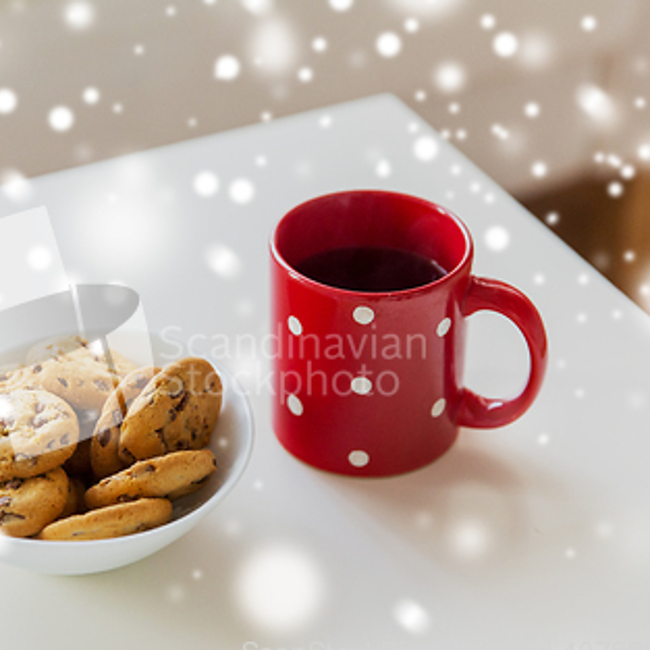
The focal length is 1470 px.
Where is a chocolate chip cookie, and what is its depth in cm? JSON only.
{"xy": [111, 522], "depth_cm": 59.3}
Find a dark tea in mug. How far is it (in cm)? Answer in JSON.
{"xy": [370, 268], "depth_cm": 68.6}
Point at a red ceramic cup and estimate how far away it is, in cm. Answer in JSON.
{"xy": [383, 339], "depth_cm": 63.5}
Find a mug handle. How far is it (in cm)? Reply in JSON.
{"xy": [534, 347], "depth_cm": 65.0}
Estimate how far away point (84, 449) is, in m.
0.633
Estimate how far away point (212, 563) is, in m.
0.653
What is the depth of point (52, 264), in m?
0.847
